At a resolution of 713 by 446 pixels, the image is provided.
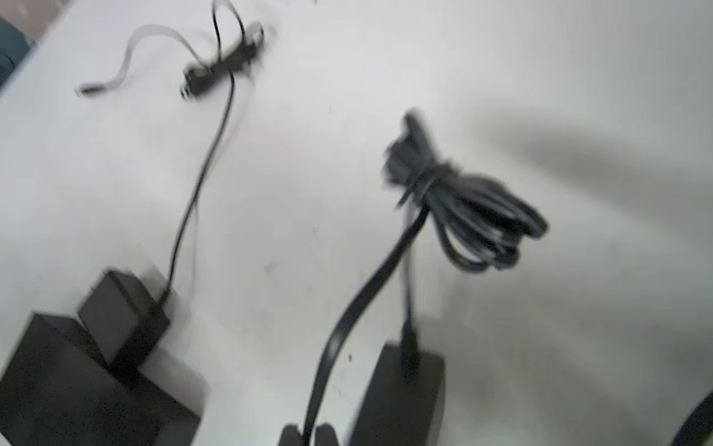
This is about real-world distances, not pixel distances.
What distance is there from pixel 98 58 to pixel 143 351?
29.4 cm

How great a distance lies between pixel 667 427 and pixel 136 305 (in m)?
0.252

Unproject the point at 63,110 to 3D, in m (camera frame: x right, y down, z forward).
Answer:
(-0.289, -0.103, 0.346)

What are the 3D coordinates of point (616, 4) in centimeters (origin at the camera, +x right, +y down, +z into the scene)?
(13.2, -10.5, 21.8)

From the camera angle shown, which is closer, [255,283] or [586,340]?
[586,340]

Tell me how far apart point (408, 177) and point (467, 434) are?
11.0cm

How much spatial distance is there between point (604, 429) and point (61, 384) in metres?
0.274

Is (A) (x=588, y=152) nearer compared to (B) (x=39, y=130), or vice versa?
(A) (x=588, y=152)

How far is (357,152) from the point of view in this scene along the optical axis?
0.766 feet

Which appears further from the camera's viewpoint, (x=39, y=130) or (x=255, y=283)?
(x=39, y=130)

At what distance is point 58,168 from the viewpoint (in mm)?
320

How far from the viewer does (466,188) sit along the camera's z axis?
12.4 cm

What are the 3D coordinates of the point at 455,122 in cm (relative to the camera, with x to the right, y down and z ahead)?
(5.3, -5.2, 22.2)

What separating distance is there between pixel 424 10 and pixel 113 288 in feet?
0.837

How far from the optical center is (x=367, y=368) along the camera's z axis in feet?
0.629

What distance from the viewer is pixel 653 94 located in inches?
7.79

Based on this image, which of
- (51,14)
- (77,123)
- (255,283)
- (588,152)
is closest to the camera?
(588,152)

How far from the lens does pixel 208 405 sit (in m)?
0.208

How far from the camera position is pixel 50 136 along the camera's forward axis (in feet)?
1.114

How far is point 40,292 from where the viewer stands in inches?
10.85

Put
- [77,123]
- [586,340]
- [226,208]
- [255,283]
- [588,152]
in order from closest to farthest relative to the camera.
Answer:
[586,340]
[588,152]
[255,283]
[226,208]
[77,123]

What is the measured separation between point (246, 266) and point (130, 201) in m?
0.124

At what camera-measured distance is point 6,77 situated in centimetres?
44.7
